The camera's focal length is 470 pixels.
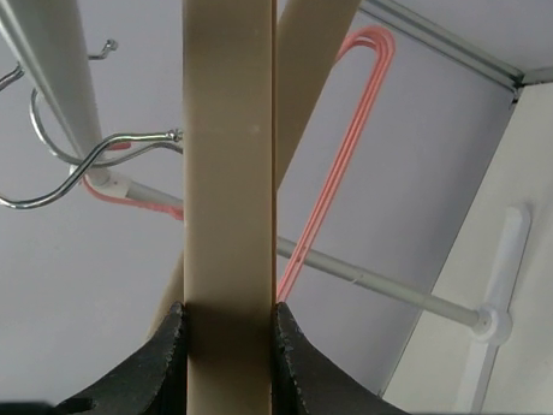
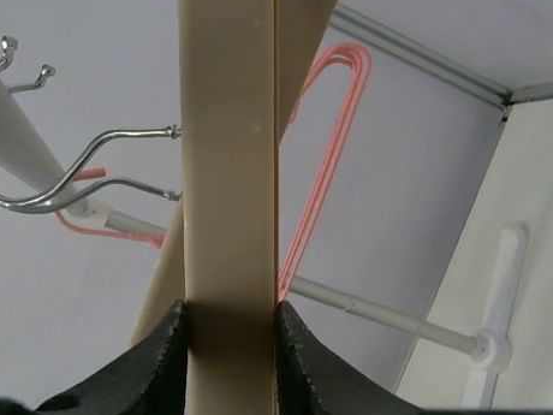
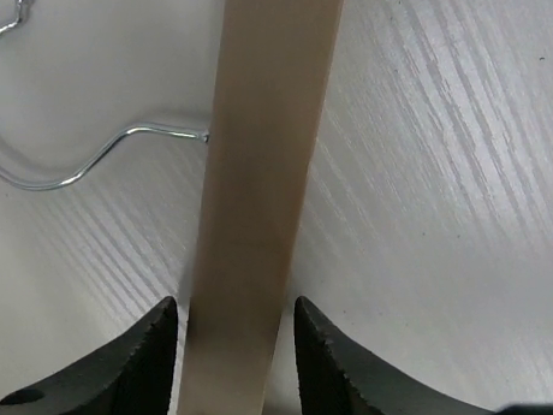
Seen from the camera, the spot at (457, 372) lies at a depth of 15 cm.
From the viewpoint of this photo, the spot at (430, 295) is 15 cm away.
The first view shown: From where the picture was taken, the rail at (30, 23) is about 11 cm away.
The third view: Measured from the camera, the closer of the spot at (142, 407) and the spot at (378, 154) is the spot at (142, 407).
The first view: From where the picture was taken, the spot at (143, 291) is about 80 cm away.
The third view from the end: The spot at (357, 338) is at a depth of 92 cm.
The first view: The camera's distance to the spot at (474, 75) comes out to 89 cm.
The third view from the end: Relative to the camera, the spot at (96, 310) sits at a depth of 78 cm.
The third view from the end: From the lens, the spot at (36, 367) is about 77 cm away.
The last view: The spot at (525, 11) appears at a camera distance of 13 cm.
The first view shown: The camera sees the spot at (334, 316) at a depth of 90 cm.
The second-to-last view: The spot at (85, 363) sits 75 cm from the camera.
